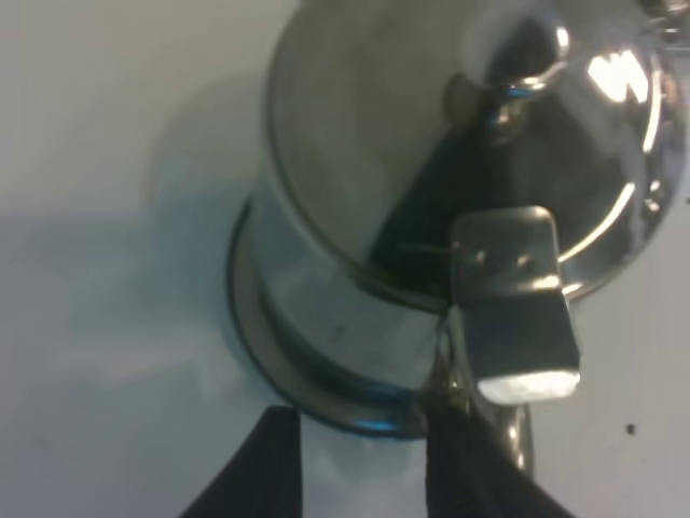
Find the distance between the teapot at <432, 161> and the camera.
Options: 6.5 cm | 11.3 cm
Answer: 11.3 cm
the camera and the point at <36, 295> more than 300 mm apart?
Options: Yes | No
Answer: No
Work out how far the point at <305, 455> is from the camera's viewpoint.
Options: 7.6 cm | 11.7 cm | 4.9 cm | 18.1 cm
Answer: 18.1 cm
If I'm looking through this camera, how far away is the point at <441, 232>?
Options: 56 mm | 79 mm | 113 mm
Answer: 113 mm
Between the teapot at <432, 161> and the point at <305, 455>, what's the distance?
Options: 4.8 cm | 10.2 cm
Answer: 10.2 cm
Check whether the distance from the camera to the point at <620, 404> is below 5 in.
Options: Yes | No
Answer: No
